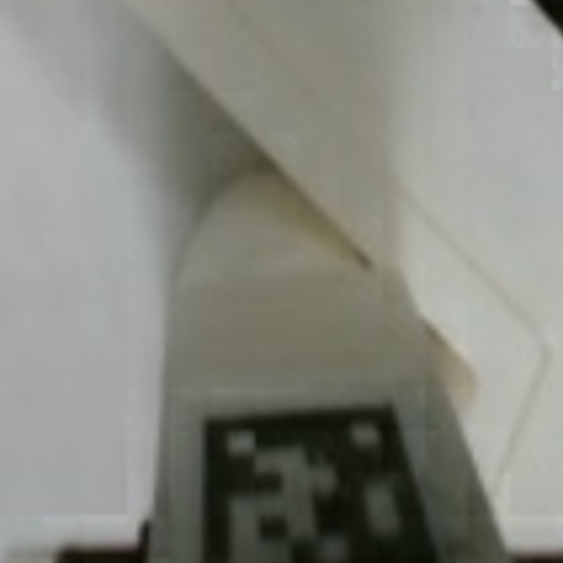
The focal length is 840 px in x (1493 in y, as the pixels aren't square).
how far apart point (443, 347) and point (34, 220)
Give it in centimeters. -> 6.4 cm.
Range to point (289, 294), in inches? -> 3.8 in.
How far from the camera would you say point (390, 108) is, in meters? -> 0.106 m.
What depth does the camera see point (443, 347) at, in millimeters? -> 112 mm.
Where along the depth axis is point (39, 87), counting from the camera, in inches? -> 5.0 in.
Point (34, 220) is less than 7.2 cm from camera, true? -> No.
